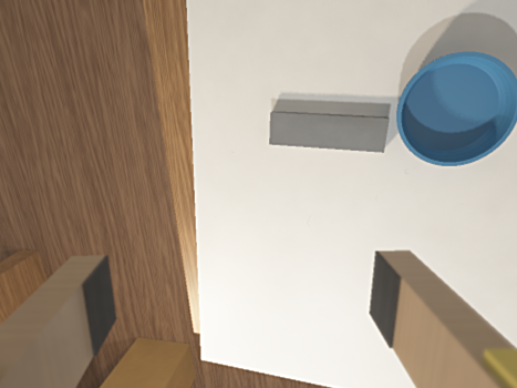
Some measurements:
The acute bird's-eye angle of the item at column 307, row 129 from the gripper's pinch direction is 1°.
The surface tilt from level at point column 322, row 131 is 0°.
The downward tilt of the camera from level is 66°.
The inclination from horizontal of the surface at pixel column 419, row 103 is 0°.
